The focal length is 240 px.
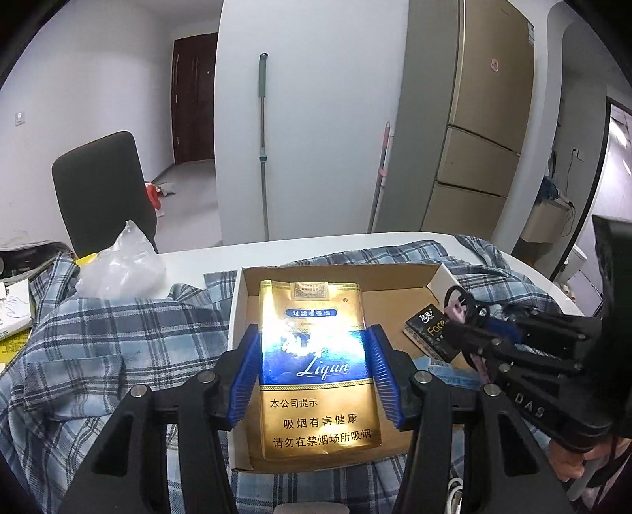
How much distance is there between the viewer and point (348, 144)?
46.27 inches

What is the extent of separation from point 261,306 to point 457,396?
0.311ft

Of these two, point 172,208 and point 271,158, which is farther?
point 172,208

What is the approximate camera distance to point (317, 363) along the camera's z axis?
104 mm

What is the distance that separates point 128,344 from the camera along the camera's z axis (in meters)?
0.154

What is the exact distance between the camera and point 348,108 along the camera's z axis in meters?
1.049

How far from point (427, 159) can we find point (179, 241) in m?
1.754

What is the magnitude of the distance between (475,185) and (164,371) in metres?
1.216

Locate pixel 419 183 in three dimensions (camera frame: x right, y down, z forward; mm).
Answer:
(481, -385, 1004)

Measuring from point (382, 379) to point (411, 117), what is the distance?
49.30 inches

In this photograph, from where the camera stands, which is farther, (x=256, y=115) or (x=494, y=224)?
(x=494, y=224)

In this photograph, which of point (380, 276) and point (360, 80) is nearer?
point (380, 276)

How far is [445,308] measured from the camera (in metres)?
0.174

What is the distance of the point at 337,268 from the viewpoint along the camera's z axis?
255 mm

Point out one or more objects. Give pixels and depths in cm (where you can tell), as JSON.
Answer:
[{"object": "gold-and-blue soft pack", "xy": [316, 368], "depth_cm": 10.3}, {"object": "tan refrigerator", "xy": [486, 119], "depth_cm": 68.3}, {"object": "cardboard tray", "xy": [336, 275], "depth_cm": 26.0}, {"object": "grey-green mop handle", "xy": [263, 146], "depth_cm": 108.4}, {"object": "dark chair", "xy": [103, 190]}, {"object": "crumpled clear plastic bag", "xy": [123, 269]}]

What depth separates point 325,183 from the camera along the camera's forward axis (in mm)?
1290

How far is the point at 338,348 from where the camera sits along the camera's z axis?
0.359 feet

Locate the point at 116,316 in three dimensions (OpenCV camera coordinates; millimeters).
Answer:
(-176, 44, 158)
